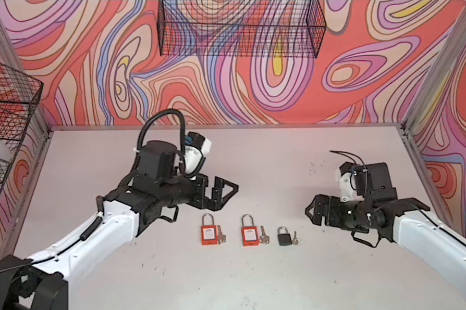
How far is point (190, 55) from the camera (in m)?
1.099
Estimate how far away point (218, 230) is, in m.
0.993
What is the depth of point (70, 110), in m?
1.219
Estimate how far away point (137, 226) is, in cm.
61.6
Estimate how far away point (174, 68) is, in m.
1.123
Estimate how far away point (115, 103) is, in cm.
120.7
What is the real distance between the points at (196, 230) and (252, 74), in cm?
49.3
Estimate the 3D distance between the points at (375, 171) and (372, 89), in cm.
56.8
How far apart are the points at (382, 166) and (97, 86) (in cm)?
83.4
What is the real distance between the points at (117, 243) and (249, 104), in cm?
76.1
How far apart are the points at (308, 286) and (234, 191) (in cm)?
31.7
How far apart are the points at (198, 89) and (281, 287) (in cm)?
62.7
